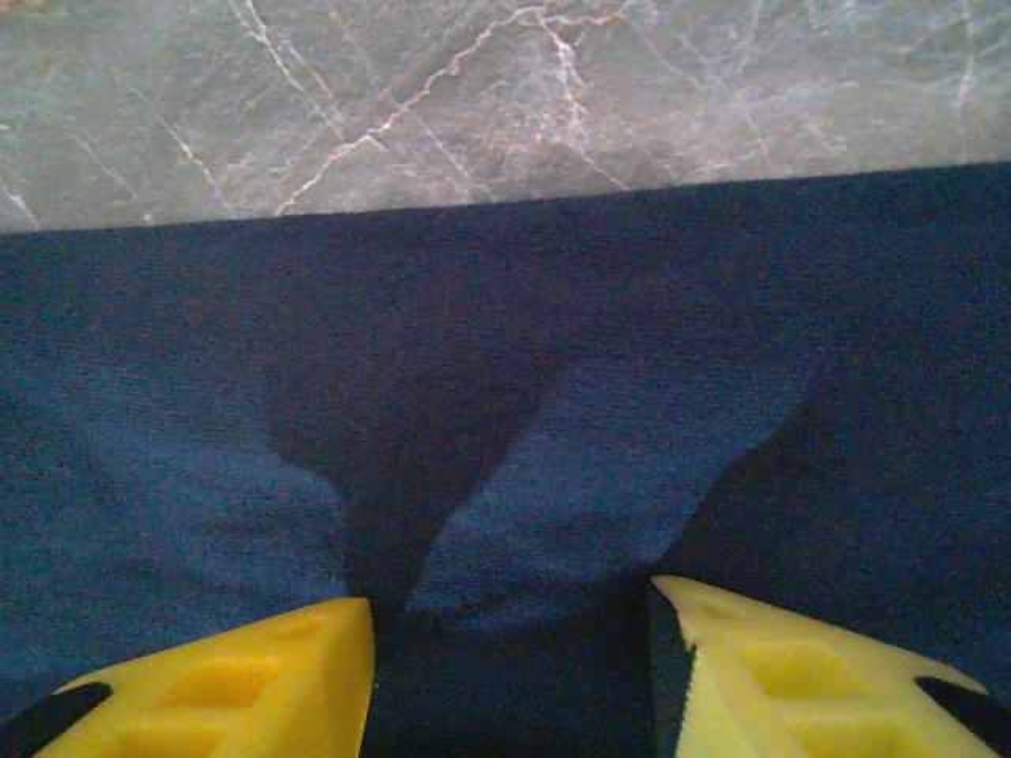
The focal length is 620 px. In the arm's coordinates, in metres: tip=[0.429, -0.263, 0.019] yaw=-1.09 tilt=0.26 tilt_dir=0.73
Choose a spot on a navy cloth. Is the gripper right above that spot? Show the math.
Navy cloth: pixel (479, 417)
Spot straight below the gripper: (506, 604)
Error right in the image ≈ -0.004 m
Error up in the image ≈ 0.029 m
Image right, in the arm's axes = (cos(yaw), sin(yaw)) = (cos(-1.09), sin(-1.09)) = (0.462, -0.887)
Image up, in the arm's axes = (-sin(yaw), cos(yaw)) = (0.887, 0.462)
Move = error right × image right + error up × image up = -0.004 × (0.462, -0.887) + 0.029 × (0.887, 0.462) = (0.024, 0.017) m
Goal = tip + move = (0.429, -0.263) + (0.024, 0.017) = (0.453, -0.246) m
Distance to move = √(0.024² + 0.017²) = 0.029 m
Lined up (within 0.02 m)? 0.029 ≥ 0.02, so no
